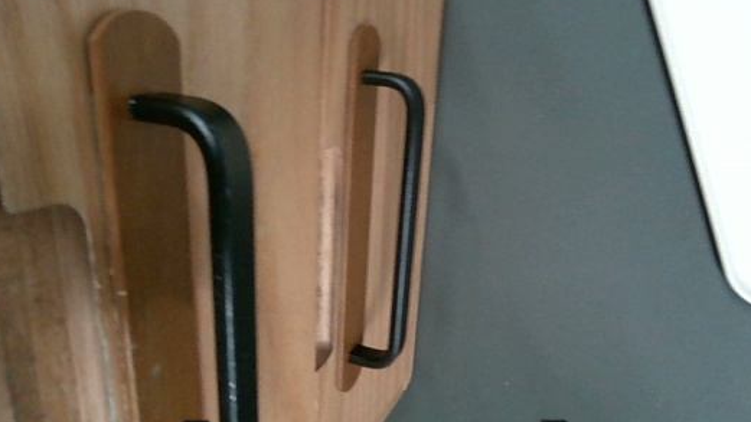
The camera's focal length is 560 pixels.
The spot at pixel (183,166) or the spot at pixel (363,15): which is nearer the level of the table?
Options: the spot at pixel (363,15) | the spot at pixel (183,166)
the spot at pixel (363,15)
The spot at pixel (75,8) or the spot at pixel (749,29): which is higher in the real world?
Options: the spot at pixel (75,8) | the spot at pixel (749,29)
the spot at pixel (75,8)
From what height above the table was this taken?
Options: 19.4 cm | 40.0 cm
40.0 cm
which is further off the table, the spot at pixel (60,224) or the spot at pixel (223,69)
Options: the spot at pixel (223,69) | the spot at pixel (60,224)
the spot at pixel (60,224)
